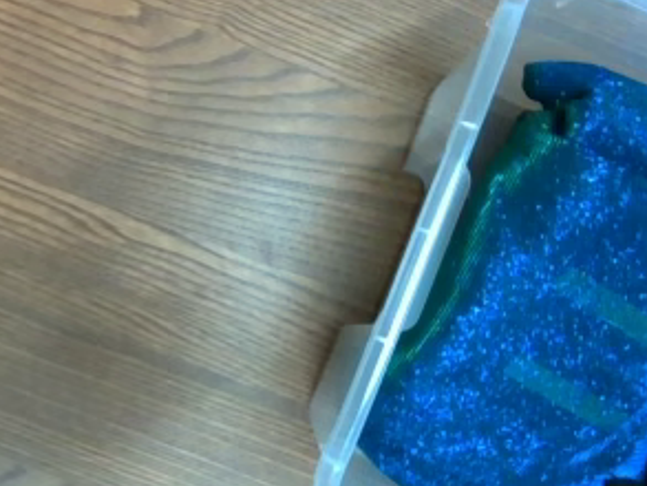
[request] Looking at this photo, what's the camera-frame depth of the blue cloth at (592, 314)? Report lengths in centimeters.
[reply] about 34.3 centimetres
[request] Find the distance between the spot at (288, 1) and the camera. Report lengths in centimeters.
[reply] about 44.4 centimetres
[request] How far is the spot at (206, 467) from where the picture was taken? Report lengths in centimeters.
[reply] about 42.9 centimetres
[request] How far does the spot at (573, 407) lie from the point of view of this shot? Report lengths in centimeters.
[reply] about 35.4 centimetres
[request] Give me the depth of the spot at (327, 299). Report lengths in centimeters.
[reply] about 44.6 centimetres
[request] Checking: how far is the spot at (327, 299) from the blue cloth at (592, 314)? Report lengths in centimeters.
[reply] about 15.8 centimetres
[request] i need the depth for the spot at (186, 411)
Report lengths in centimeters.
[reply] about 42.7 centimetres
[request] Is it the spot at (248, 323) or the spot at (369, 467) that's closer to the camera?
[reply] the spot at (369, 467)
